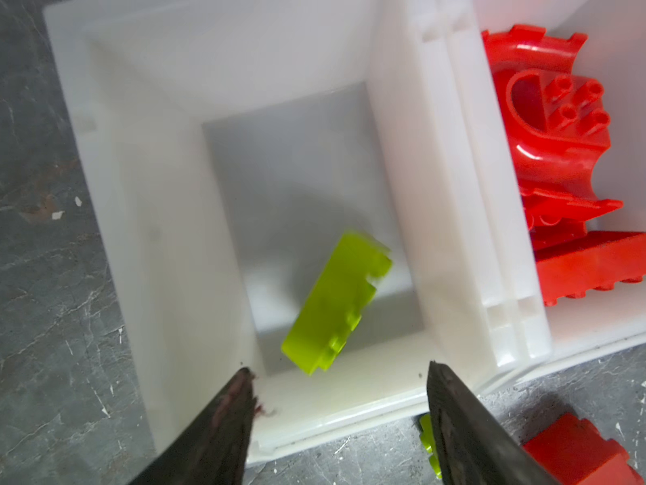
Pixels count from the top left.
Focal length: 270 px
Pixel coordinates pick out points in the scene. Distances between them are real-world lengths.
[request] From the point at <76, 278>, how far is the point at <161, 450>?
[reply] about 5.1 in
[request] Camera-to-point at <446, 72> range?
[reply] about 3.1 in
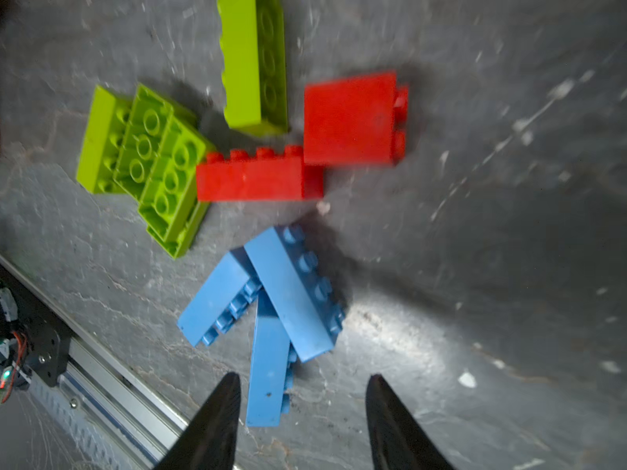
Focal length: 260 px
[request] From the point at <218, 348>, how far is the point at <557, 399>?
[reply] about 7.7 in
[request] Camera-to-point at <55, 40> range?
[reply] about 8.4 in
